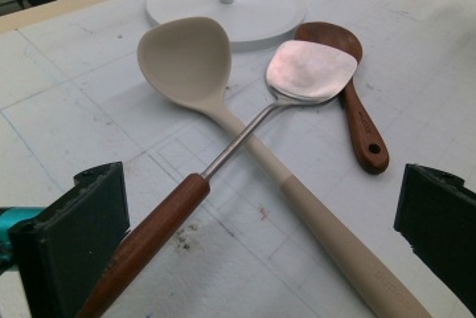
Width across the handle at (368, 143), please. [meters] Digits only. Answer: 0.020
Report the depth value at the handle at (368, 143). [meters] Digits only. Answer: 0.228
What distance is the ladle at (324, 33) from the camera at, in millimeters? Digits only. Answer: 334
